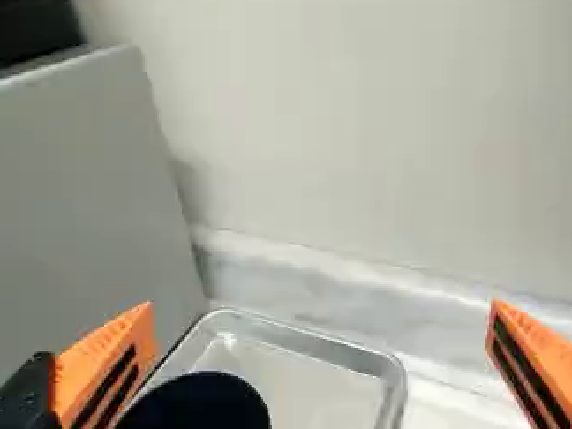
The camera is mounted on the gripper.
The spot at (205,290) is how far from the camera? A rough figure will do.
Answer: 53 cm.
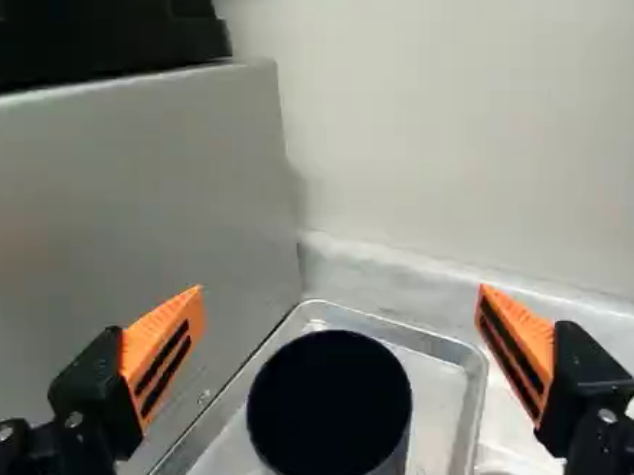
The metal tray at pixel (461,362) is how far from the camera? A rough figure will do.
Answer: 38 cm.
